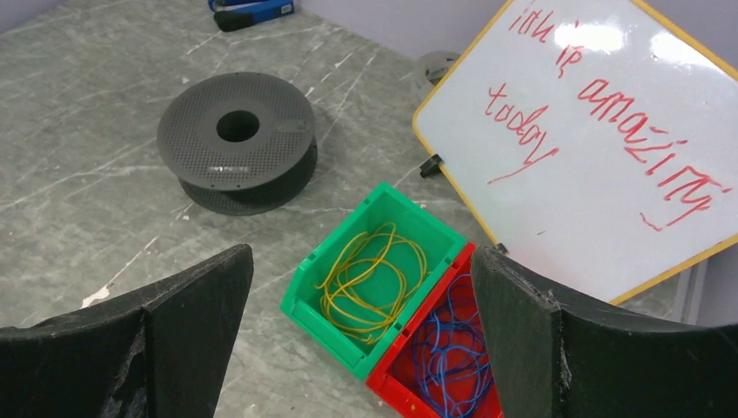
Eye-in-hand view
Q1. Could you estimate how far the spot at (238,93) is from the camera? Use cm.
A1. approximately 51.9cm

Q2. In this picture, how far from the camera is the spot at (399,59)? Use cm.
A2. approximately 67.5cm

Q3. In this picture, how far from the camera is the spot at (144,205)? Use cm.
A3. approximately 49.9cm

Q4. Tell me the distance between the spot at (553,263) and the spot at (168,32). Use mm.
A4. approximately 730mm

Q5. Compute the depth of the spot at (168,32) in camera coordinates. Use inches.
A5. approximately 26.4in

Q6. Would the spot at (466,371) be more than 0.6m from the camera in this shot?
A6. no

